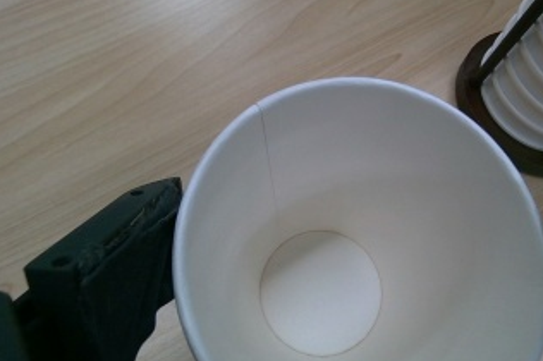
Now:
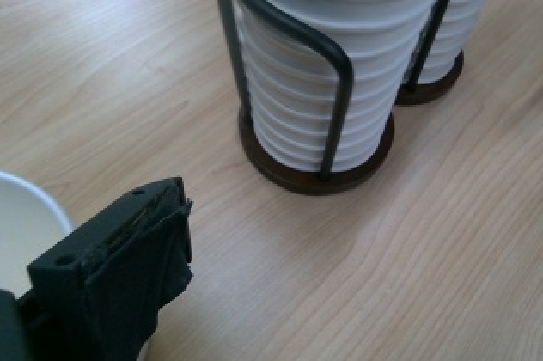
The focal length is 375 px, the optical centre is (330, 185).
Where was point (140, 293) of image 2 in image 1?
on the gripper
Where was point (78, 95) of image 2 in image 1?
[291, 29]
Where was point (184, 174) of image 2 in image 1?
[401, 130]
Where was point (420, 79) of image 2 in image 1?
out of view
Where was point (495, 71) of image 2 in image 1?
out of view
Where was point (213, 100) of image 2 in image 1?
[425, 58]
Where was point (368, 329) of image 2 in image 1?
out of view
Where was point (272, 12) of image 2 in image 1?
out of view
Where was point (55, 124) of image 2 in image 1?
[271, 56]
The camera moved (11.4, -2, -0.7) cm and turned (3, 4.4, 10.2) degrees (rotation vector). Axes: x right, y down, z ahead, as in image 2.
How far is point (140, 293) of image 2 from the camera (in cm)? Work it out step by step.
Match in image 1: it moves with the camera, so can't triangulate
Depth ≈ 7.1 cm
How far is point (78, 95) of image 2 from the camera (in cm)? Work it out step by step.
Match in image 1: (291, 29)
Lens distortion: small
Without the rotation = (291, 29) rotated by (-3, -4.4, -10.2) degrees = (238, 61)
Disparity in x = 238 − 78 = 160 px
Pixels from centre = 238 − 330 = -92 px
Depth = (focal length × move right − pixels from centre × move ahead) ÷ disparity = (375 × 11.4 − (-92) × (-0.7)) ÷ 160 = (4275 − 64.4) ÷ 160 = 4210.6 ÷ 160 = 26.3 cm
